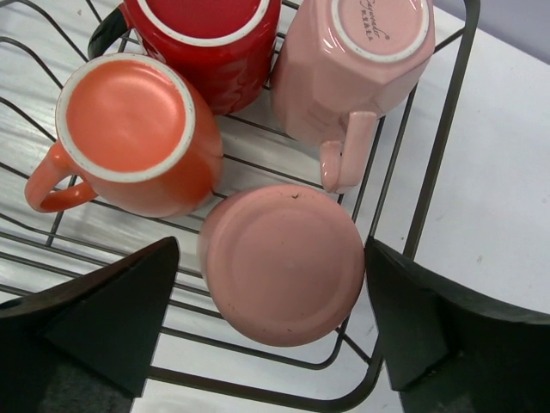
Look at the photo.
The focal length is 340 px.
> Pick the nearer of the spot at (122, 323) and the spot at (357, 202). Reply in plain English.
Comparing the spot at (122, 323) and the spot at (357, 202), the smaller distance from the camera belongs to the spot at (122, 323).
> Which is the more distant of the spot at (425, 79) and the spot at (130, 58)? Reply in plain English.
Seen from the camera, of the spot at (425, 79) and the spot at (130, 58) the further one is the spot at (425, 79).
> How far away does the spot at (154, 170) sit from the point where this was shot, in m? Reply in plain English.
The distance between the lens and the spot at (154, 170) is 0.145 m.
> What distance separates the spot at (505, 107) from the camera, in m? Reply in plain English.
The camera's distance to the spot at (505, 107) comes out to 0.319 m.
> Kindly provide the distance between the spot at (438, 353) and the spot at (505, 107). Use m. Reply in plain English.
Between the spot at (438, 353) and the spot at (505, 107), the distance is 0.327 m.
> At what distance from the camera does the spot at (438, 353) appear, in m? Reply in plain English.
The z-distance from the camera to the spot at (438, 353) is 0.077 m.
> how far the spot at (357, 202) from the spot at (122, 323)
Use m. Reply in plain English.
Straight-line distance, the spot at (357, 202) to the spot at (122, 323): 0.224 m.
